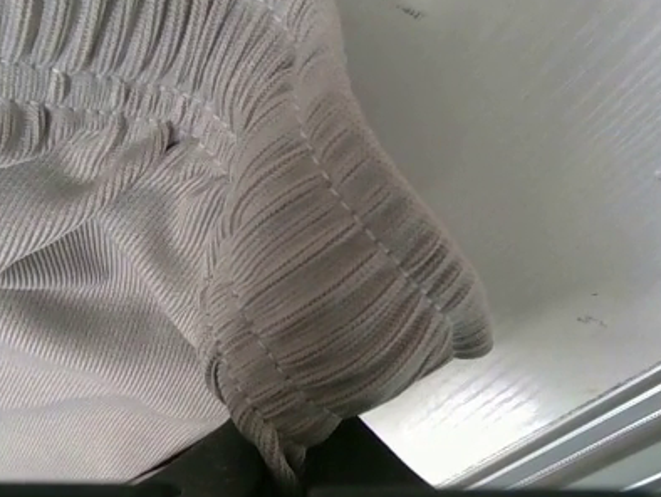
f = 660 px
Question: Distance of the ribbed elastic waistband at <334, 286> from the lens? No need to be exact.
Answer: approximately 10cm

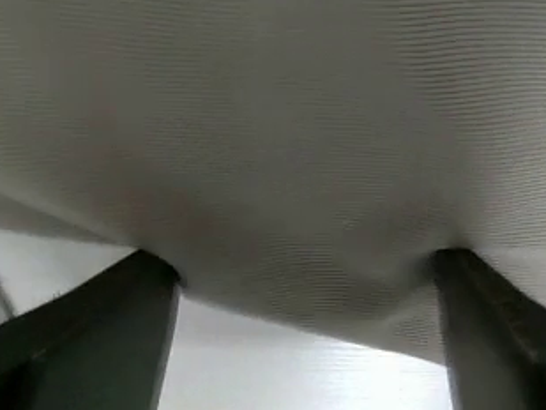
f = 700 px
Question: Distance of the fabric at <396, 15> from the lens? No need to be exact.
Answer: approximately 10cm

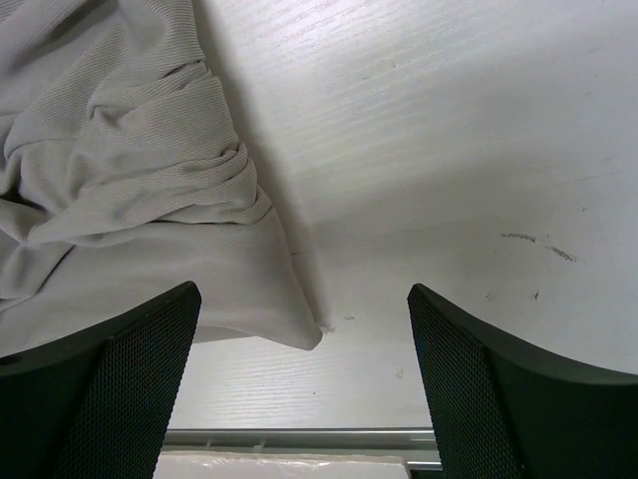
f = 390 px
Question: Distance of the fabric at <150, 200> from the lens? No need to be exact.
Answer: approximately 19cm

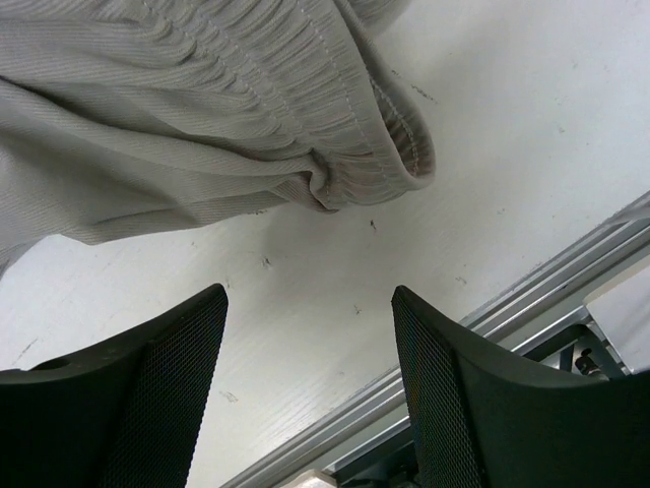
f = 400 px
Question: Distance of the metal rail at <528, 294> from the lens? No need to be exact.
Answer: approximately 23cm

